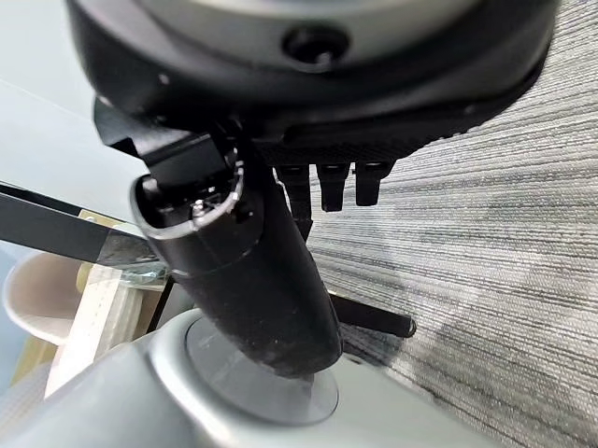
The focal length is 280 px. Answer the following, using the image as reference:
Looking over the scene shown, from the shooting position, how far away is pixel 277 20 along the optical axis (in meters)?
0.040

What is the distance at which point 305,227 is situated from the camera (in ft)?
0.642

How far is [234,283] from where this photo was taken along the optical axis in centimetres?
6.4

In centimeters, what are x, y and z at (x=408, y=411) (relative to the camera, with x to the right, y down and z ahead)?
(5.0, 8.0, 12.7)

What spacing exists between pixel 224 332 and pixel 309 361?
0.031 metres

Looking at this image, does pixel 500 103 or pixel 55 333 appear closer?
pixel 500 103

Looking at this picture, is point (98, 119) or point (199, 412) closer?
point (98, 119)

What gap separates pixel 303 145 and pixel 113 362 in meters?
0.084

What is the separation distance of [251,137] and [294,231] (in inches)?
0.95

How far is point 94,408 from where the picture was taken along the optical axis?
7.0 cm

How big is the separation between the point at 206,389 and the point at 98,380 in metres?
0.029

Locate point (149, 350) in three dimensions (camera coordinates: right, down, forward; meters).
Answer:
(-0.047, 0.037, 0.091)

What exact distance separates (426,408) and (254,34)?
0.560 feet

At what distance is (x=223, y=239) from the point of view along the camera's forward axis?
0.056 meters

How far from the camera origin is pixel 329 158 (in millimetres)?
75

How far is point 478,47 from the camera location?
0.142 ft

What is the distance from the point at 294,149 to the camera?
0.218 ft

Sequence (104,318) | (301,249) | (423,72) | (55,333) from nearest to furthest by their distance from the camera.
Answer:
1. (423,72)
2. (301,249)
3. (104,318)
4. (55,333)

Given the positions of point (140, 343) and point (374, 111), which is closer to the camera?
point (374, 111)

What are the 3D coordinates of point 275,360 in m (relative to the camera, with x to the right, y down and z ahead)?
(-0.007, 0.038, 0.084)

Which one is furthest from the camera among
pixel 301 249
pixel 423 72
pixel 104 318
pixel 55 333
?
pixel 55 333

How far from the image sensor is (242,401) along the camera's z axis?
8.3 centimetres
